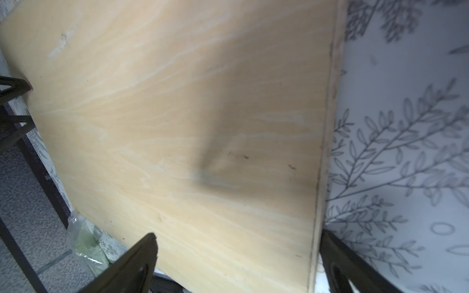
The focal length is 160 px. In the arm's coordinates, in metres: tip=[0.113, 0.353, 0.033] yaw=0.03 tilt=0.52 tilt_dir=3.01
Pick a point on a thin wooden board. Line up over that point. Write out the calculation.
Thin wooden board: pixel (179, 100)
Going straight down, the gripper lands at: (252, 216)
Error right in the image ≈ -0.052 m
Error up in the image ≈ 0.070 m
Image right, in the arm's axes = (cos(yaw), sin(yaw)) = (cos(0.03), sin(0.03)) = (1.000, 0.030)
Image up, in the arm's axes = (-sin(yaw), cos(yaw)) = (-0.030, 1.000)
Move = error right · image right + error up · image up = -0.052 · (1.000, 0.030) + 0.070 · (-0.030, 1.000) = (-0.054, 0.068) m
Target = tip + move = (0.113, 0.353) + (-0.054, 0.068) = (0.059, 0.421) m
Distance to move = √((-0.054)² + 0.068²) = 0.087 m
Lined up already (within 0.02 m)? 0.087 ≥ 0.02, so no
